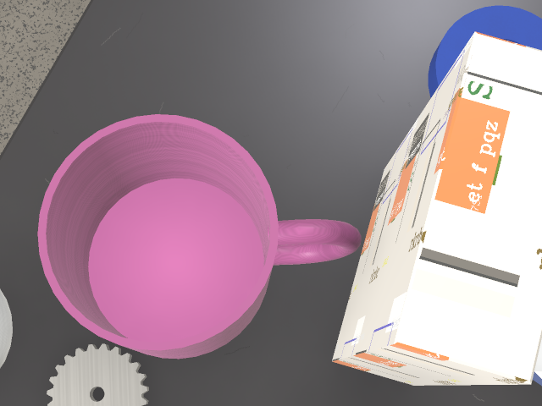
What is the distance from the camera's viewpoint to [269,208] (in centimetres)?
34.4

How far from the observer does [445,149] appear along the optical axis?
269 millimetres

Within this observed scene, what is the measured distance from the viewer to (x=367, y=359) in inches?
13.60

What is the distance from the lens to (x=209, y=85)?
0.46m

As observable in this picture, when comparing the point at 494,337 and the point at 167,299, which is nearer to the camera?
the point at 494,337

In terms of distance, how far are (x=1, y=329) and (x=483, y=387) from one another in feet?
0.73

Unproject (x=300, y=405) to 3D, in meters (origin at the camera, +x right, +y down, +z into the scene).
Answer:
(0.014, 0.095, 0.429)

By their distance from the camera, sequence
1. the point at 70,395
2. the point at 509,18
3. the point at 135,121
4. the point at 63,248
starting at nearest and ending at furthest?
the point at 135,121
the point at 63,248
the point at 70,395
the point at 509,18

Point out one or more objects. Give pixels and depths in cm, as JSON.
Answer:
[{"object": "box", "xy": [457, 233], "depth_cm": 26.3}]

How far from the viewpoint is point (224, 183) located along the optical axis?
0.42 metres

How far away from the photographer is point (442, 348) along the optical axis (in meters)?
0.26

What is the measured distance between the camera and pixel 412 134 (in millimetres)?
370

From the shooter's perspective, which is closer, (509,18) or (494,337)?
(494,337)

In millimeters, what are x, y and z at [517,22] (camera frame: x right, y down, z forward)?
(120, -88, 450)

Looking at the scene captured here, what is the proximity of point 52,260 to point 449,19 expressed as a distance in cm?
24.3

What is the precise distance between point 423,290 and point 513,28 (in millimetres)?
232

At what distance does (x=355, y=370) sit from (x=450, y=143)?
19.1 centimetres

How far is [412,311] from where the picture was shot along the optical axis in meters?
0.26
